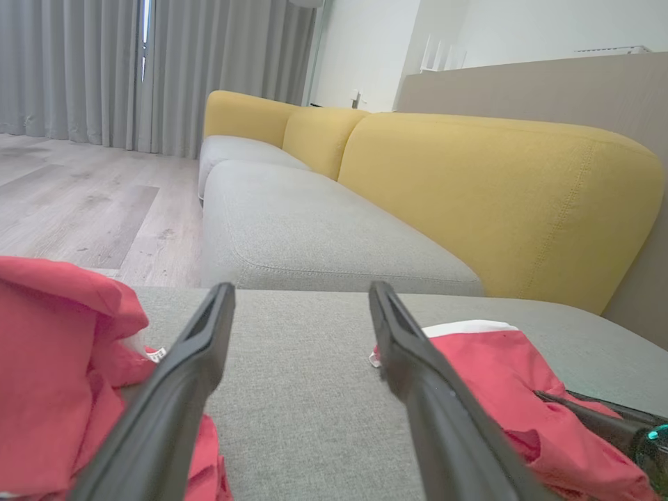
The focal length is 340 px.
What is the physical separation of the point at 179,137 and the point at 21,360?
3.495 meters

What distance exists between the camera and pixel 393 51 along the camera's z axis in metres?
1.885

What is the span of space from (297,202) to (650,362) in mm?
706

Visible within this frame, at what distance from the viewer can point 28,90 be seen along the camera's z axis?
101.38 inches

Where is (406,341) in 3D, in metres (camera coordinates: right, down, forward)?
(0.017, 0.022, 0.084)

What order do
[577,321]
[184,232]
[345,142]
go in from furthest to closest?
[345,142] > [184,232] > [577,321]

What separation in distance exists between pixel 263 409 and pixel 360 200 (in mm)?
996

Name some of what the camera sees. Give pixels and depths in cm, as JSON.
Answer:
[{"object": "yellow backrest", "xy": [501, 194], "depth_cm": 80.6}, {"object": "wooden floor", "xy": [28, 209], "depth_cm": 131.4}]

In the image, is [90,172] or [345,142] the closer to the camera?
[345,142]

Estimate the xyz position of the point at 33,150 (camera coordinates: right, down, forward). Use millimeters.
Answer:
(-2186, -737, 2253)

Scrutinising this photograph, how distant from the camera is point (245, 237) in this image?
2.070ft

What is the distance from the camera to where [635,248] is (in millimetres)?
784

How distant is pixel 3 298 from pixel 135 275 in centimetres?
105.5

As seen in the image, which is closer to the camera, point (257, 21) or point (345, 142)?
point (345, 142)

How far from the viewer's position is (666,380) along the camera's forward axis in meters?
0.416

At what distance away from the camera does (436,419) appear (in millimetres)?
70

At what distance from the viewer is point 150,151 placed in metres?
3.089

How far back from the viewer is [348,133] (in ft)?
5.390
